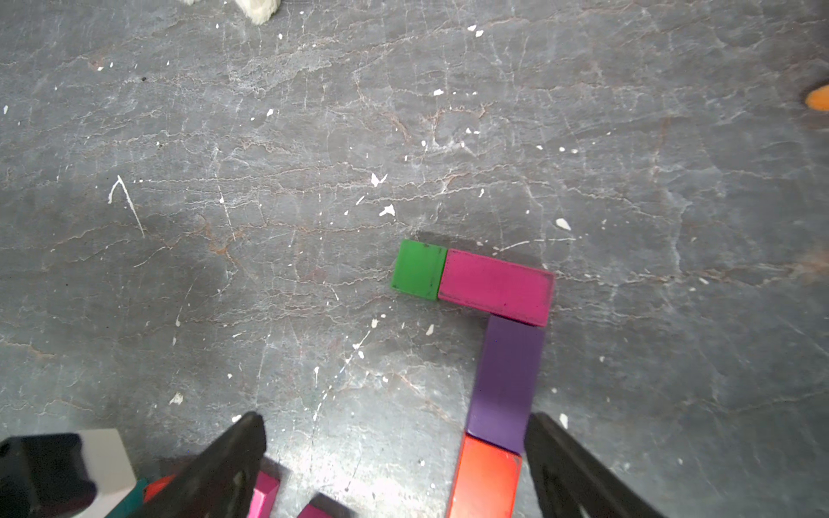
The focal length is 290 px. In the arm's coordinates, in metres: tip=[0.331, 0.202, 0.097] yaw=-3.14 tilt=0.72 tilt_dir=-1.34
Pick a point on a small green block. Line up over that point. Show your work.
Small green block: at (419, 268)
Where the gripper would land: (428, 383)
Offset right in the picture: about -0.003 m
Offset up in the picture: about 0.063 m
Picture right, in the arm's axes = (cos(yaw), sin(yaw)) = (cos(-3.14), sin(-3.14)) = (-1.000, -0.002)
Picture up, in the arm's axes = (-sin(yaw), cos(yaw)) = (0.002, -1.000)
Move = offset right * picture right + offset up * picture up = -0.003 * (-1.000, -0.002) + 0.063 * (0.002, -1.000) = (0.003, -0.063) m
New position = tip + move = (0.331, 0.202) + (0.003, -0.063) = (0.334, 0.139) m
Length of the move = sqrt(0.003^2 + (-0.063)^2) = 0.063 m
Lined up to begin with (within 0.02 m)? 0.063 >= 0.02, so no
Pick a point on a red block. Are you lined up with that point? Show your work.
Red block: at (505, 288)
Where the gripper would land: (428, 383)
Offset right in the picture: about 0.046 m
Offset up in the picture: about 0.051 m
Picture right, in the arm's axes = (cos(yaw), sin(yaw)) = (cos(-3.14), sin(-3.14)) = (-1.000, -0.002)
Picture up, in the arm's axes = (-sin(yaw), cos(yaw)) = (0.002, -1.000)
Move = offset right * picture right + offset up * picture up = 0.046 * (-1.000, -0.002) + 0.051 * (0.002, -1.000) = (-0.046, -0.051) m
New position = tip + move = (0.331, 0.202) + (-0.046, -0.051) = (0.285, 0.151) m
Length of the move = sqrt((-0.046)^2 + (-0.051)^2) = 0.069 m
Lined up (within 0.02 m)? 0.069 >= 0.02, so no
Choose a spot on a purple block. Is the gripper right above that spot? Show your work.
Purple block: at (514, 342)
Where the gripper would land: (428, 383)
Offset right in the picture: about 0.049 m
Offset up in the picture: about 0.024 m
Picture right, in the arm's axes = (cos(yaw), sin(yaw)) = (cos(-3.14), sin(-3.14)) = (-1.000, -0.002)
Picture up, in the arm's axes = (-sin(yaw), cos(yaw)) = (0.002, -1.000)
Move = offset right * picture right + offset up * picture up = 0.049 * (-1.000, -0.002) + 0.024 * (0.002, -1.000) = (-0.049, -0.024) m
New position = tip + move = (0.331, 0.202) + (-0.049, -0.024) = (0.282, 0.178) m
Length of the move = sqrt((-0.049)^2 + (-0.024)^2) = 0.055 m
Lined up (within 0.02 m)? 0.055 >= 0.02, so no
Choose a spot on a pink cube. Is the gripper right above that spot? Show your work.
Pink cube: at (266, 488)
Where the gripper would land: (428, 383)
Offset right in the picture: about -0.097 m
Offset up in the picture: about -0.057 m
Picture right, in the arm's axes = (cos(yaw), sin(yaw)) = (cos(-3.14), sin(-3.14)) = (-1.000, -0.002)
Picture up, in the arm's axes = (-sin(yaw), cos(yaw)) = (0.002, -1.000)
Move = offset right * picture right + offset up * picture up = -0.097 * (-1.000, -0.002) + (-0.057) * (0.002, -1.000) = (0.097, 0.057) m
New position = tip + move = (0.331, 0.202) + (0.097, 0.057) = (0.428, 0.259) m
Length of the move = sqrt(0.097^2 + 0.057^2) = 0.113 m
Lined up (within 0.02 m)? 0.113 >= 0.02, so no
